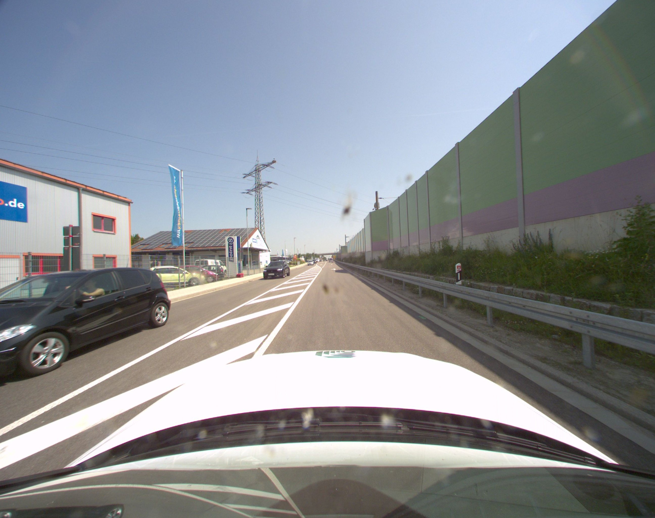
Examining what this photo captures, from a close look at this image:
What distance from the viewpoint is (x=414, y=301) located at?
333 inches

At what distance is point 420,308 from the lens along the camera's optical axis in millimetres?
7447

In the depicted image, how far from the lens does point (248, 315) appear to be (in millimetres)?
7048

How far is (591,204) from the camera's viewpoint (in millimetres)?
6063

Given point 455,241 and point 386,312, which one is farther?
point 455,241

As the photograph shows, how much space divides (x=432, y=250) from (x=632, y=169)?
8159 mm

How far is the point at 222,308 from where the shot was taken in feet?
27.7

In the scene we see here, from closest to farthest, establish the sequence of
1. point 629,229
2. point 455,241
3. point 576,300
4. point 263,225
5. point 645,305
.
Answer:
point 645,305, point 576,300, point 629,229, point 455,241, point 263,225

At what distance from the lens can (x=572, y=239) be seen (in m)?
6.55

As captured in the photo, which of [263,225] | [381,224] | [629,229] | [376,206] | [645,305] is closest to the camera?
[645,305]

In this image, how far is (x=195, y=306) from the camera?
30.4 ft

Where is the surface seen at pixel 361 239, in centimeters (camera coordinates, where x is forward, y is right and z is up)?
(4693, 568, 345)

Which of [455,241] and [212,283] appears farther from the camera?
[212,283]

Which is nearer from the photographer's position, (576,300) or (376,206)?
(576,300)

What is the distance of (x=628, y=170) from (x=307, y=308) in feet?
27.4

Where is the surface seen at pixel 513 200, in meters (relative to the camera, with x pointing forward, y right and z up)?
(8.53, 6.33, 1.94)

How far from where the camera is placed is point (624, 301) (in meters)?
4.16

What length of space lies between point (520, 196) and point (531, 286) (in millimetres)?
3566

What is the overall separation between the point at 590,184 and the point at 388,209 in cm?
1994

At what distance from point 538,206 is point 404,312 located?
5.33 metres

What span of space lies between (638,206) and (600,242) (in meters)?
1.04

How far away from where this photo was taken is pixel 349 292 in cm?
1121

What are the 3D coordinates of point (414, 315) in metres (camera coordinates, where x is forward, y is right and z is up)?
(6.50, 2.17, -1.52)
